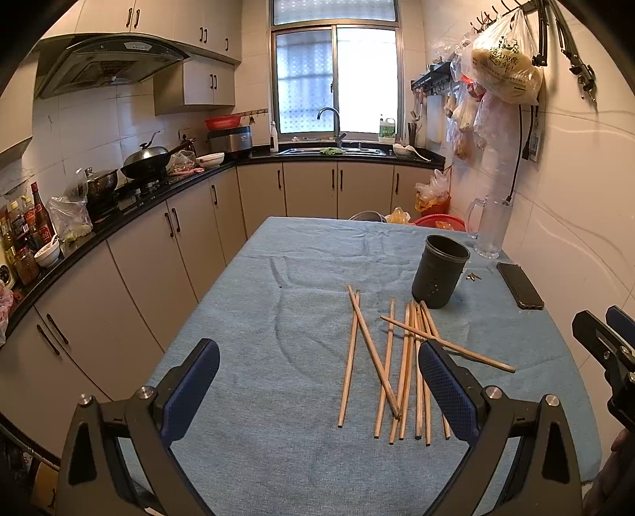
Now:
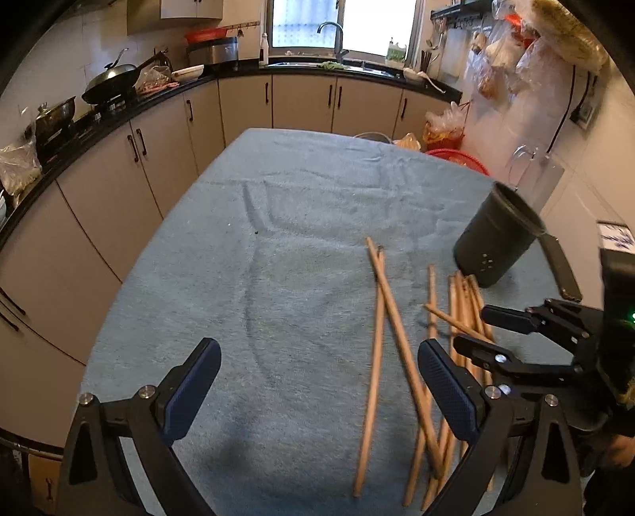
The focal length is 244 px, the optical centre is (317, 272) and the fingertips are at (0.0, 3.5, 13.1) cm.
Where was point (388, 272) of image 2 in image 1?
[362, 304]
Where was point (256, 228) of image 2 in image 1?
[280, 284]
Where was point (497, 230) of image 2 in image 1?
[431, 267]
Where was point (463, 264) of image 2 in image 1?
[416, 295]
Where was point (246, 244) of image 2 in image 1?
[274, 293]
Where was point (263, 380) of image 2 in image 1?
[285, 359]
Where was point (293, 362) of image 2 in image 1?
[302, 349]
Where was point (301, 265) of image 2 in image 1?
[308, 303]
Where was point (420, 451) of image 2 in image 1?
[382, 400]
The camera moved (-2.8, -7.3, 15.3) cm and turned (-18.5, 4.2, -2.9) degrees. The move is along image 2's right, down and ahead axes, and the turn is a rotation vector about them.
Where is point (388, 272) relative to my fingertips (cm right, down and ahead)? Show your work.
In image 1: (362, 304)
Lens distortion: small
Without the rotation = (362, 304) rotated by (18.5, -4.2, 2.9) degrees = (344, 226)
Parallax in y = 226 − 272 = -46 px
Pixels from centre = 226 − 272 = -46 px
Depth = (focal length × move down − pixels from centre × move ahead) / parallax = (244 × (-7.3) − (-46) × 15.3) / (-46) = (-1781.2 − (-703.8)) / (-46) = -1077.4 / (-46) = 23.4 cm
Right of the camera ≈ 7.1 cm
Down from the camera ≈ 0.0 cm
Offset = (right, down, depth) − fingertips = (7.1, 0.0, 23.4) − (0.0, 3.5, 13.1) = (7.1, -3.5, 10.3) cm
Between the fingers? no
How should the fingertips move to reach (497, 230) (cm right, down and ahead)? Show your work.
In image 1: (431, 267)
Lens distortion: too large to triangulate
Depth by eye ≈ 19.5 cm
Right of the camera ≈ 18.3 cm
Down from the camera ≈ -4.3 cm
Offset = (right, down, depth) − fingertips = (18.3, -4.3, 19.5) − (0.0, 3.5, 13.1) = (18.3, -7.8, 6.4) cm
Between the fingers? no
